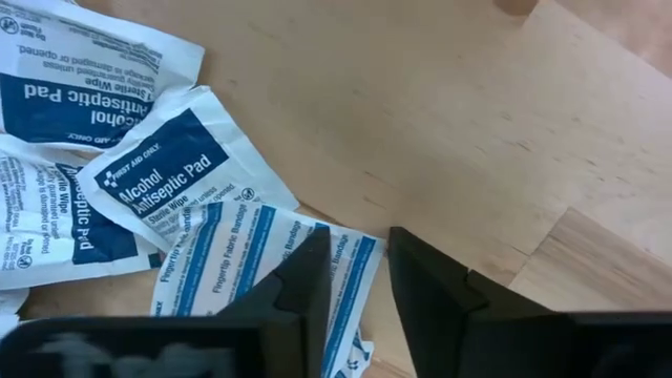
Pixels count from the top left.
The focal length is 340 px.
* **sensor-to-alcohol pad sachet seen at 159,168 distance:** 0.098 m
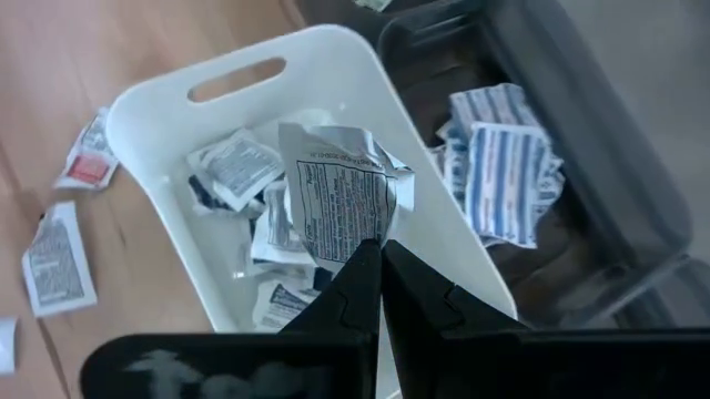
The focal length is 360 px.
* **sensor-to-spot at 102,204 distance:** 0.226 m
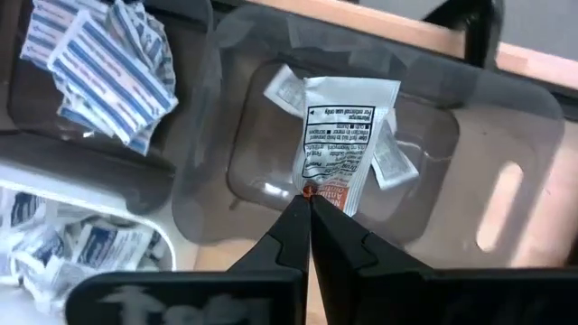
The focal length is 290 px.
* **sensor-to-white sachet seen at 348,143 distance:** 0.112 m
